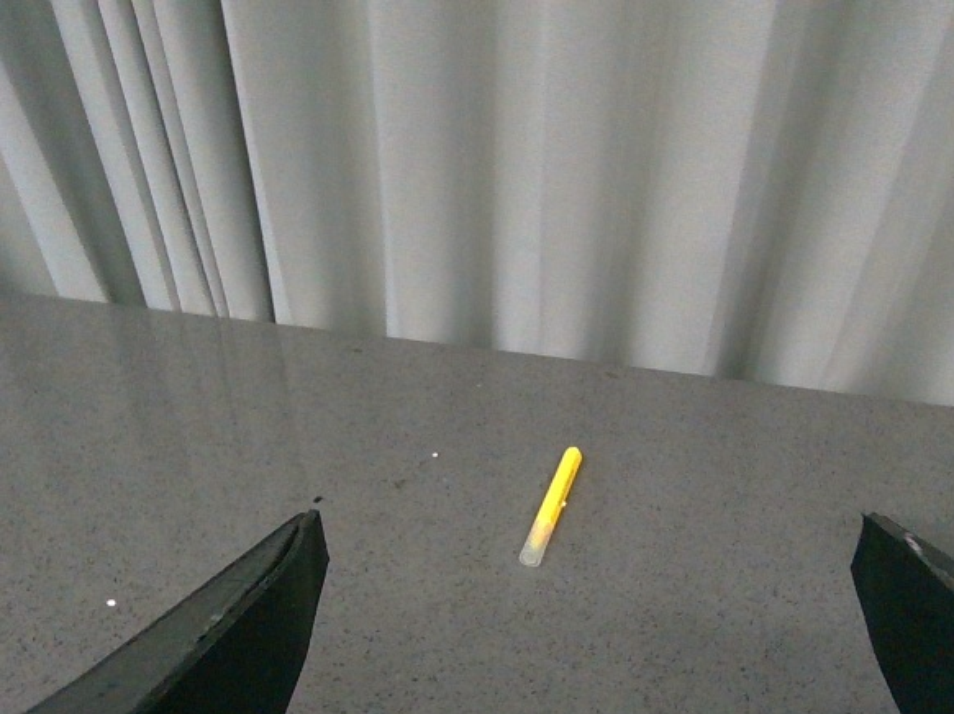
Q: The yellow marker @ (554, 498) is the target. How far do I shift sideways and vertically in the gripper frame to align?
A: Right: 1.5 cm, down: 24.5 cm
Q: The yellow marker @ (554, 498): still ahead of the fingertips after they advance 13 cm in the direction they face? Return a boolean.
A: True
